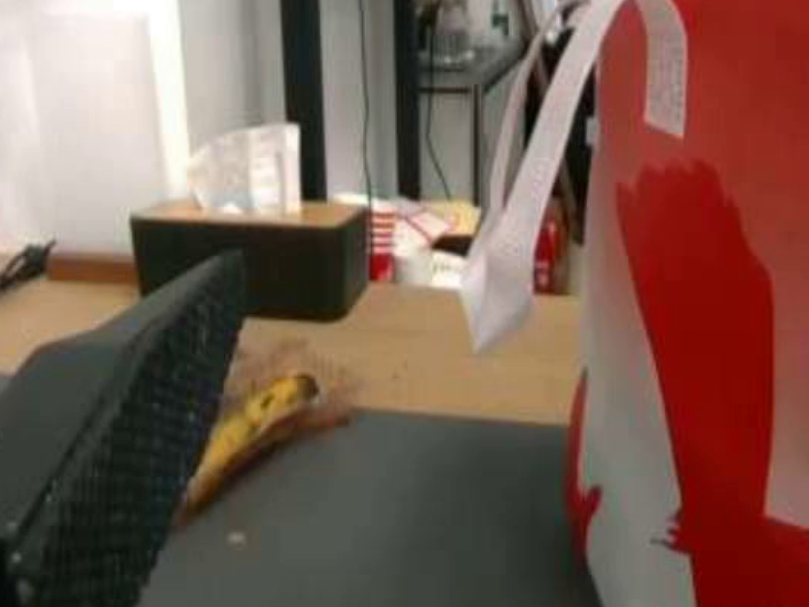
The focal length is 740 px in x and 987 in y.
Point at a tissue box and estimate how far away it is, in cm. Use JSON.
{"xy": [305, 256], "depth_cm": 74.7}
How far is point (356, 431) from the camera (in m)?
0.58
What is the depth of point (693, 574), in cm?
24.6
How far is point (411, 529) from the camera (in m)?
0.48
